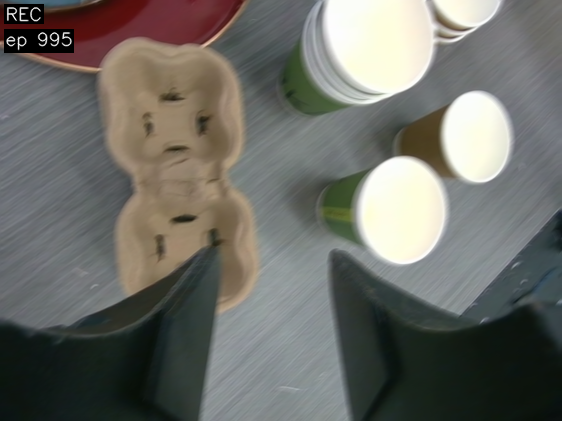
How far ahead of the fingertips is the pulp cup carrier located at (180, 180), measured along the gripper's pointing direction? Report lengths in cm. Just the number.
9.9
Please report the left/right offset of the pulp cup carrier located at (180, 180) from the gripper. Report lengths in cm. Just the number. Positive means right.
-7.0
